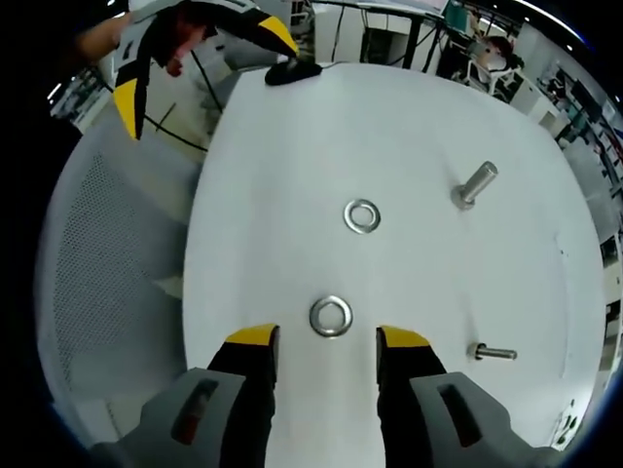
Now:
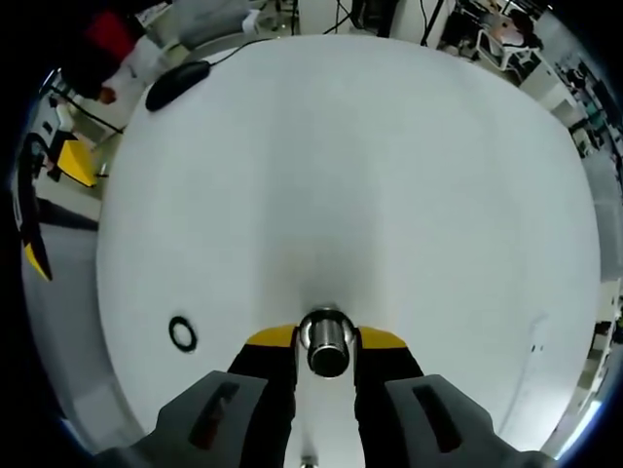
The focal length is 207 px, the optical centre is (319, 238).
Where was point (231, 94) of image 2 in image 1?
[352, 87]
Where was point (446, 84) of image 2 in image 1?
[466, 102]
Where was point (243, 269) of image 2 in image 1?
[408, 168]
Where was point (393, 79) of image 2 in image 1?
[441, 97]
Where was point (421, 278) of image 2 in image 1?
[489, 184]
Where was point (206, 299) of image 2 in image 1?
[384, 185]
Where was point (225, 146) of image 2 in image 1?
[367, 111]
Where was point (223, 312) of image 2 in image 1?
[400, 192]
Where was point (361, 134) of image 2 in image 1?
[439, 120]
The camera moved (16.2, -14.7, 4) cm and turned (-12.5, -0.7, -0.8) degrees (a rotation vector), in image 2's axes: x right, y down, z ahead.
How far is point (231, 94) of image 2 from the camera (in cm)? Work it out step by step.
Match in image 1: (352, 87)
Lens distortion: too large to triangulate
Depth by eye ~ 17.7 cm
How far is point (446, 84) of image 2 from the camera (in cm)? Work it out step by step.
Match in image 1: (466, 102)
Lens distortion: too large to triangulate
Depth by eye ~ 17.9 cm
